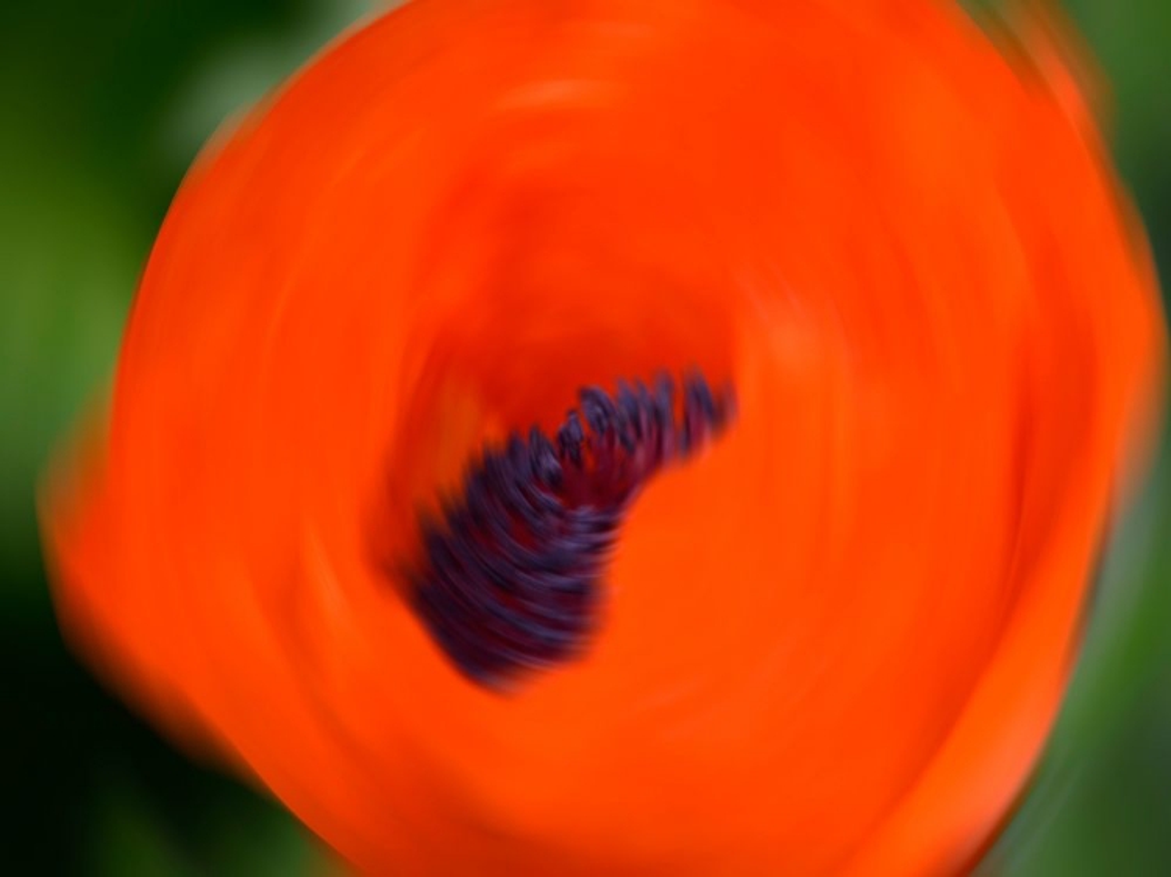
The surface at (21, 369) and the dark flower core near (550, 528) sit about five centimetres from each other.
The depth at the surface at (21, 369) is sixteen centimetres.
The camera sees the dark flower core near (550, 528) at a depth of seventeen centimetres.
